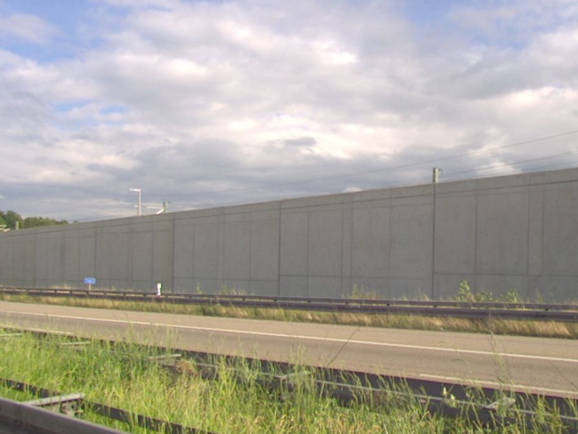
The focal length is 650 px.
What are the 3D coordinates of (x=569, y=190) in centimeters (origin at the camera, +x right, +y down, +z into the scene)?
(1078, -102, 2407)

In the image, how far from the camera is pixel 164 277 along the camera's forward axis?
43.2 metres

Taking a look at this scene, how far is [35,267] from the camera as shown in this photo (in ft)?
186

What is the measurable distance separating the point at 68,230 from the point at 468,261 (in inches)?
1417

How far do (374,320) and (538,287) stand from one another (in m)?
7.09

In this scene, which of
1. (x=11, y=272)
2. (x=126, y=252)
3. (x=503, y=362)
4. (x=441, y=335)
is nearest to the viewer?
(x=503, y=362)

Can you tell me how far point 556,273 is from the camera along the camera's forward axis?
24.1 meters

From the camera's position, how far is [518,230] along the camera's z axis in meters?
25.5

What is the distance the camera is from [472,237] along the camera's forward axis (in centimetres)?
2694

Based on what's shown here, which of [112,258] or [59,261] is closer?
[112,258]

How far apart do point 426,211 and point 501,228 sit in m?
3.82

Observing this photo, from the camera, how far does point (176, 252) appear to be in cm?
4234

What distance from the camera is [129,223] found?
152 feet

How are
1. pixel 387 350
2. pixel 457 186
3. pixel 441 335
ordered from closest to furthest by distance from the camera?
pixel 387 350
pixel 441 335
pixel 457 186

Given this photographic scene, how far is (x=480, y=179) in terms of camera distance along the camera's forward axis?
26865 mm

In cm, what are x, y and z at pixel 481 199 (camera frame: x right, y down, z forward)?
(815, -71, 2679)

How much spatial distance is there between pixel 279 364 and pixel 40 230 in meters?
49.1

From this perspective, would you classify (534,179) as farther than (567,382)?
Yes

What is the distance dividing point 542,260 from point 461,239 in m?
3.82

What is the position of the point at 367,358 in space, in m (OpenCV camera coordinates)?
(1.59, 2.76, 12.71)

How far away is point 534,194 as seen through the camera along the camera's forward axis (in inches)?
988

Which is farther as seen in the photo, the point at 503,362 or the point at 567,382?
the point at 503,362

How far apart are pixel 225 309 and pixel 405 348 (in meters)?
15.3
